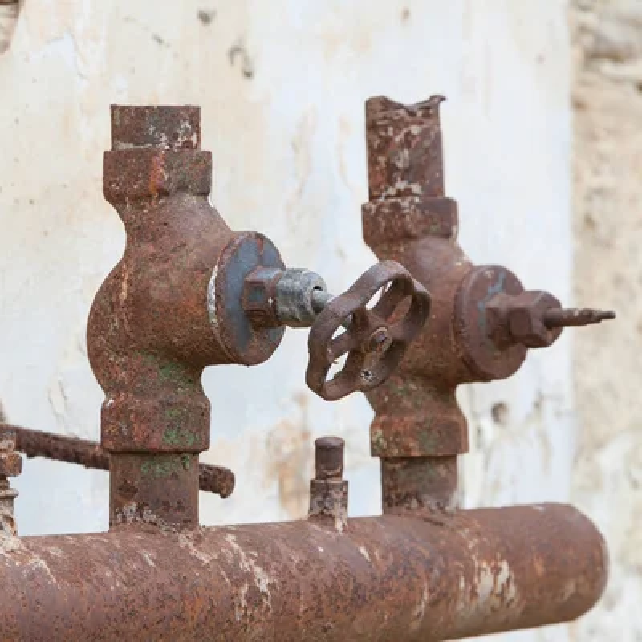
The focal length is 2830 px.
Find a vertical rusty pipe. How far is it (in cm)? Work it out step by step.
Position in the image: (167, 312)
Endpoints: (161, 520), (174, 106)
Span in the image = √((174 - 161)² + (520 - 106)²) = 414 px
Real span ≈ 23.3 cm
Depth = focal length × real span / span in the image = 2830 × 23.3 / 414 = 159.3 cm
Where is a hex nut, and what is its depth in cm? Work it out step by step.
Position in the image: (527, 318)
Endpoints: (495, 300), (559, 334)
Span in the image = √((559 - 495)² + (334 - 300)²) = 72 px
Real span ≈ 4.6 cm
Depth = focal length × real span / span in the image = 2830 × 4.6 / 72 = 180.8 cm
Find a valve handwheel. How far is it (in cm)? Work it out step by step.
Position in the image: (366, 331)
Endpoints: (315, 392), (411, 276)
Span in the image = √((411 - 315)² + (392 - 276)²) = 151 px
Real span ≈ 8.2 cm
Depth = focal length × real span / span in the image = 2830 × 8.2 / 151 = 153.7 cm
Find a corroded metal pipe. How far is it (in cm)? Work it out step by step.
Position in the image: (458, 315)
Endpoints: (422, 103), (455, 507)
Span in the image = √((455 - 422)² + (507 - 103)²) = 405 px
Real span ≈ 26.3 cm
Depth = focal length × real span / span in the image = 2830 × 26.3 / 405 = 183.8 cm
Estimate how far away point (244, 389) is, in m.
2.122
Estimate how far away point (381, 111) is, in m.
1.853
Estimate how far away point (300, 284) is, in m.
1.547
